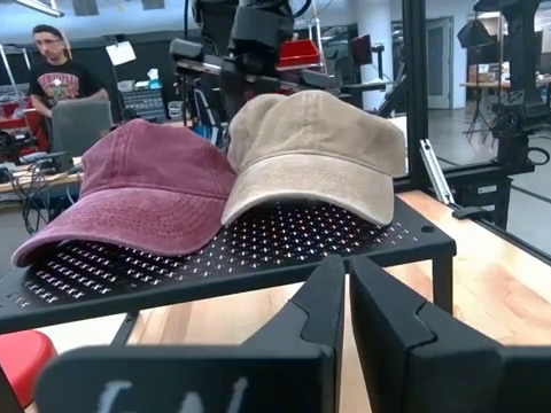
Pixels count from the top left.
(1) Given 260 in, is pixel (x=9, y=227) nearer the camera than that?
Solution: Yes.
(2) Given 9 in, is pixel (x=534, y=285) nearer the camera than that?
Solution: No.
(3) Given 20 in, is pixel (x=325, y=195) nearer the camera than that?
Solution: Yes.
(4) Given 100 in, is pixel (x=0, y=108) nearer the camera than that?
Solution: No.
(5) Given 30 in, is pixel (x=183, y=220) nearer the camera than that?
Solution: Yes.
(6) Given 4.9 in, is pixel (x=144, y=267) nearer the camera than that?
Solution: No.
